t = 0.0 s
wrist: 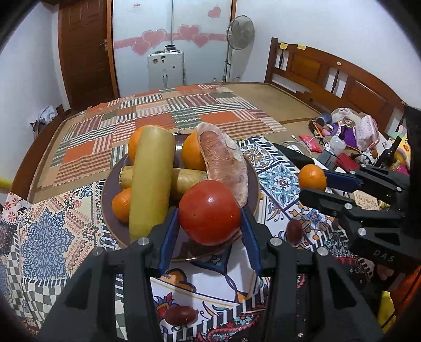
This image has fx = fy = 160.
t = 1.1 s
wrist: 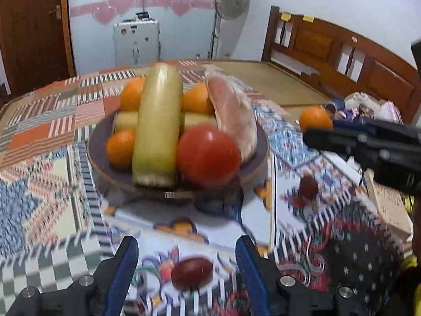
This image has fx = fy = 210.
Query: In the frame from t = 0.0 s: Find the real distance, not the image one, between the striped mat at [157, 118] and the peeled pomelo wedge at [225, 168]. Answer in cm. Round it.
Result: 68 centimeters.
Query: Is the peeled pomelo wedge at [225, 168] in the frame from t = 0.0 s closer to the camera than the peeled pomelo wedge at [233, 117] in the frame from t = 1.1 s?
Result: Yes.
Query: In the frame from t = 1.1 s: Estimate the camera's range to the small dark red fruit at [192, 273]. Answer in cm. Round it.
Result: 13 centimeters.
